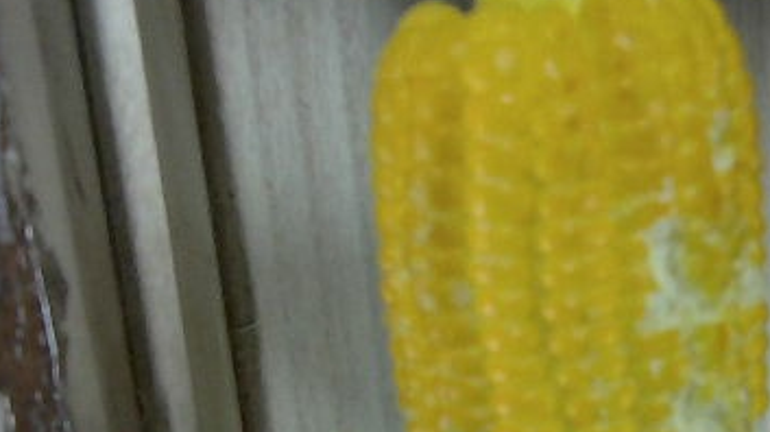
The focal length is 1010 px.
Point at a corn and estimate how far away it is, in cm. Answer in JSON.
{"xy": [570, 160], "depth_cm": 11.5}
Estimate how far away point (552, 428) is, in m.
0.122
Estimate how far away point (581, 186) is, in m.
0.115
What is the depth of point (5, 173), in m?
0.132
